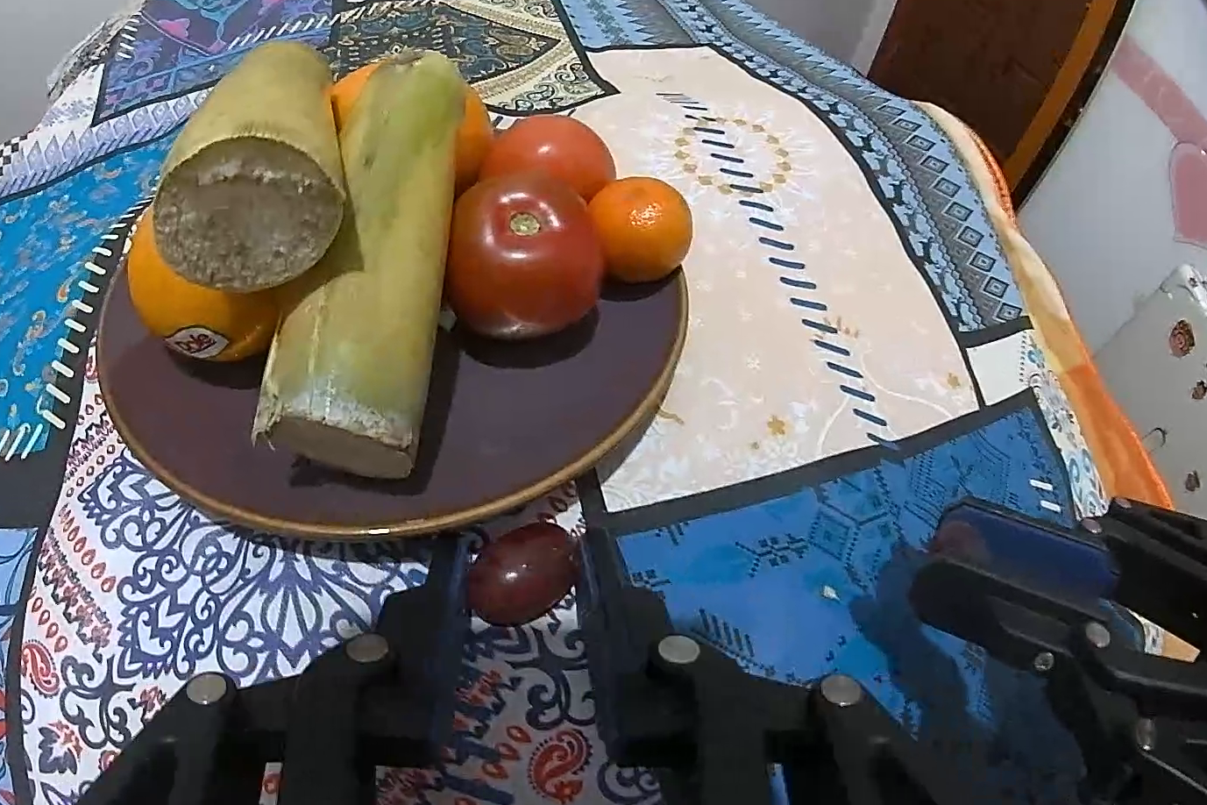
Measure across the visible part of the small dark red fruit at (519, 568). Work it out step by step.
Physical size ≈ 2.1 cm
Opposite edges: (502, 534), (543, 616)
Apparent size = √((543 - 502)² + (616 - 534)²) = 92 px
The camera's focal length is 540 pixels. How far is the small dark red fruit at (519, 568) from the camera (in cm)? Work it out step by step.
Depth = focal length · physical size / apparent size = 540 · 2.1 / 92 = 12.3 cm
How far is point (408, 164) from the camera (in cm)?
11.5
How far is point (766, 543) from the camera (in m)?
0.135
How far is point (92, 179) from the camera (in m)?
0.253
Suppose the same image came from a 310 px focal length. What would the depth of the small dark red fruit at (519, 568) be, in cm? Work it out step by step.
Depth = focal length · physical size / apparent size = 310 · 2.1 / 92 = 7.1 cm
